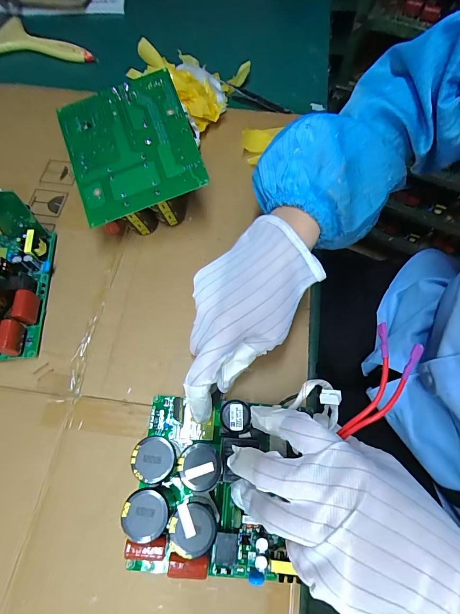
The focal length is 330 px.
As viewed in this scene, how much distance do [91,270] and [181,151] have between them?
5.86 inches

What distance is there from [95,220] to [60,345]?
122 millimetres

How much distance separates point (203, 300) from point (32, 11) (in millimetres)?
651

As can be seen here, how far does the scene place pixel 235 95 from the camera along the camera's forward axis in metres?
0.461

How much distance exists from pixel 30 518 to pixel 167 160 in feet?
1.066

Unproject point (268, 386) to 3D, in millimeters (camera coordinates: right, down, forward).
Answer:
(35, 72, 302)

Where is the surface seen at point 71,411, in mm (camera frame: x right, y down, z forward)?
(-137, 90, 288)

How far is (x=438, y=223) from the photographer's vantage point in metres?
0.873

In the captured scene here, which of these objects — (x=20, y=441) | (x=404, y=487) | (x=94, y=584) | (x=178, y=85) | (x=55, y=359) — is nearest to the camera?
(x=404, y=487)

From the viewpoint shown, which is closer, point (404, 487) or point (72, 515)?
point (404, 487)

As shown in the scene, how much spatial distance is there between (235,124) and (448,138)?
25.0 centimetres

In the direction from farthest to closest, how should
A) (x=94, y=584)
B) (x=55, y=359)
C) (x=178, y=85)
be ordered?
(x=178, y=85)
(x=55, y=359)
(x=94, y=584)

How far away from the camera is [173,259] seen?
0.346 metres

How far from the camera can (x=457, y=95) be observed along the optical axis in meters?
0.254

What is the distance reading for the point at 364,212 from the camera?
0.274 meters

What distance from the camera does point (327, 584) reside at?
0.170 m

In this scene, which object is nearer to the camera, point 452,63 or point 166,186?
point 452,63

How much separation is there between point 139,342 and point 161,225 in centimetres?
13.3

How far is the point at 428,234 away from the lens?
961mm

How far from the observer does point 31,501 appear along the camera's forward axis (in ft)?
0.857

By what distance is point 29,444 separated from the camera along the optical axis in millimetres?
278

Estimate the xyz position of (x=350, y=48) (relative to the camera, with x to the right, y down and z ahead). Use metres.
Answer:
(0.216, -0.465, 0.600)

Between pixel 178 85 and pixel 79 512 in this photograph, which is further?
pixel 178 85
